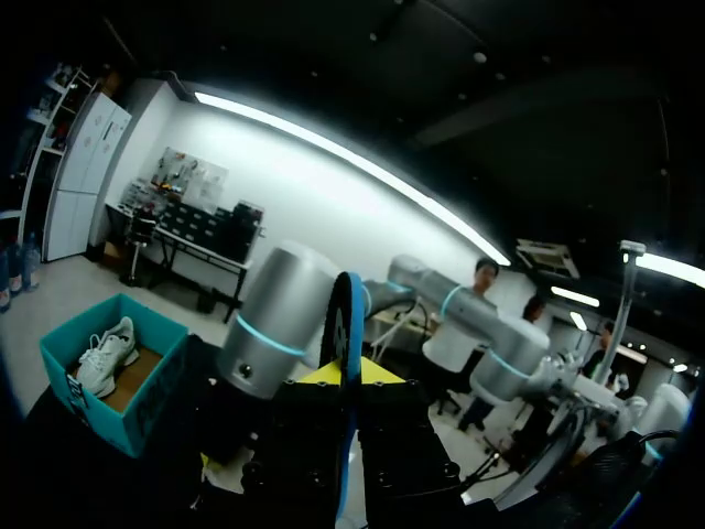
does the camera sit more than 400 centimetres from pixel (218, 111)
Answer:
nope
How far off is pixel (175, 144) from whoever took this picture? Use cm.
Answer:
222.4 centimetres
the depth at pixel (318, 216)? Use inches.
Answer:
120.1 inches
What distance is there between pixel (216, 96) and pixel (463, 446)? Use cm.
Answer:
489.4 centimetres
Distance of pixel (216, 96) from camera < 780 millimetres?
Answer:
nope
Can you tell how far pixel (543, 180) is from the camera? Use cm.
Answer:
212.4 centimetres
